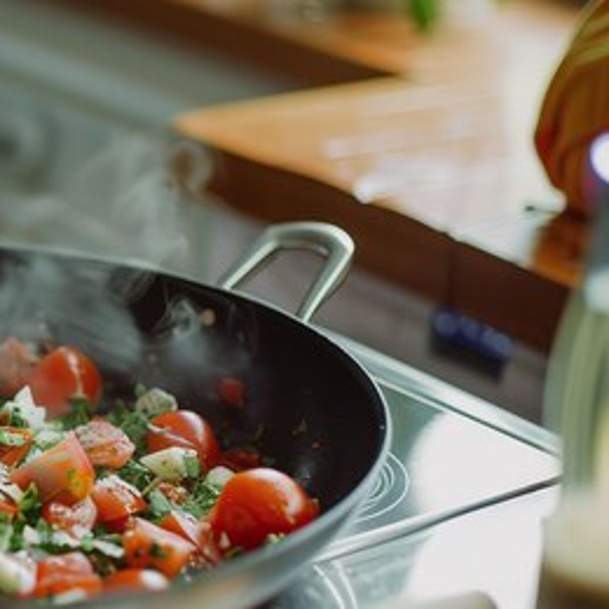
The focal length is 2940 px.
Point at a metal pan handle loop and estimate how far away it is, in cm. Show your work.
Position in the image: (298, 242)
Opposite edges: (226, 272), (354, 251)
Size in pixels = sqrt((354 - 226)**2 + (272 - 251)**2) = 130 px
Real size ~ 5.0 cm
Distance = focal length * real size / size in pixels = 2940 * 5.0 / 130 = 113.1 cm
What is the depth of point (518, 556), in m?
1.006
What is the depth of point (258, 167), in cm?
136.3
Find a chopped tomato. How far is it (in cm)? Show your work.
Position in the image: (258, 509)
Opposite edges: (209, 523), (310, 497)
Size in pixels = sqrt((310 - 209)**2 + (523 - 497)**2) = 104 px
Real size ~ 3.6 cm
Distance = focal length * real size / size in pixels = 2940 * 3.6 / 104 = 101.8 cm
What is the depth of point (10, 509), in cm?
103.4
